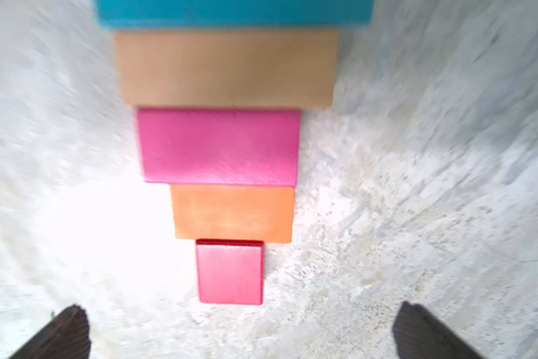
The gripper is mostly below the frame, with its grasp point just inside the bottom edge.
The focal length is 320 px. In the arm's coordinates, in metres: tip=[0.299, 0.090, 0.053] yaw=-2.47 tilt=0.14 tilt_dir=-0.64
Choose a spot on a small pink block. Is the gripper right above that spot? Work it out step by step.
Small pink block: pixel (198, 147)
Spot straight below the gripper: (242, 256)
Offset right in the image ≈ -0.015 m
Offset up in the image ≈ 0.047 m
Image right, in the arm's axes = (cos(yaw), sin(yaw)) = (cos(-2.47), sin(-2.47)) = (-0.783, -0.622)
Image up, in the arm's axes = (-sin(yaw), cos(yaw)) = (0.622, -0.783)
Move = offset right × image right + offset up × image up = -0.015 × (-0.783, -0.622) + 0.047 × (0.622, -0.783) = (0.041, -0.027) m
Goal = tip + move = (0.299, 0.090) + (0.041, -0.027) = (0.340, 0.063) m
Distance to move = √(0.041² + (-0.027)²) = 0.049 m
Lined up (within 0.02 m)? 0.049 ≥ 0.02, so no
